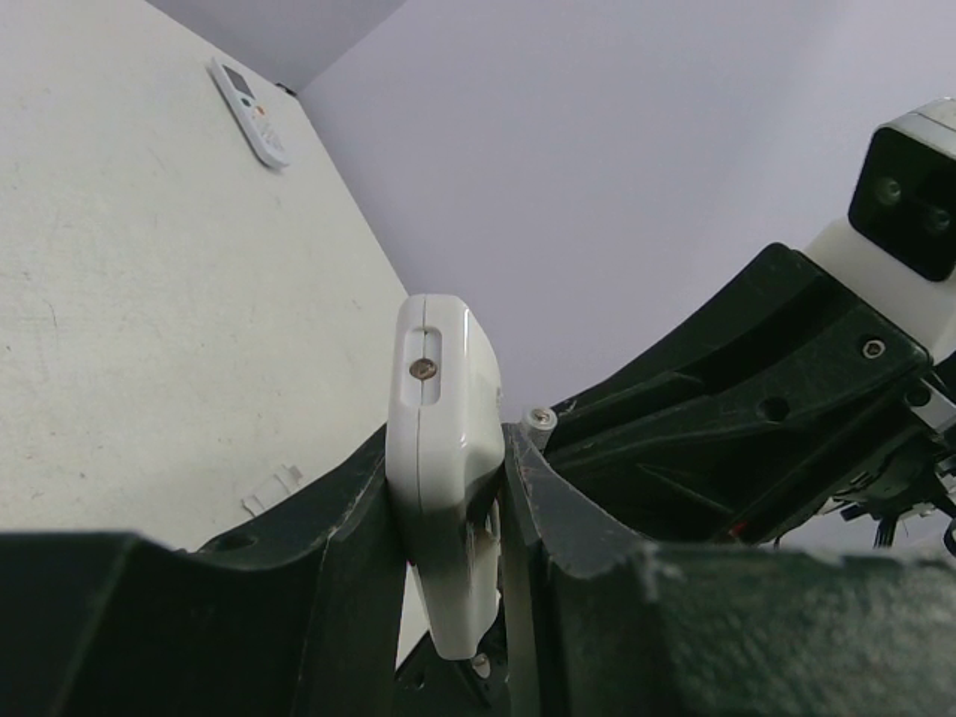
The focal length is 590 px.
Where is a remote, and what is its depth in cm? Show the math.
Position in the image: (251, 115)
Endpoints: (223, 65), (280, 168)
Size in the image = sqrt((280 - 223)**2 + (168 - 65)**2) = 118 px
Physical size ~ 13.5 cm
Depth = focal length * physical size / size in the image = 590 * 13.5 / 118 = 67.5 cm
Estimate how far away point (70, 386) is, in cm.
30.9
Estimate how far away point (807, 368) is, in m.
0.177
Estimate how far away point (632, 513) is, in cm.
19.6
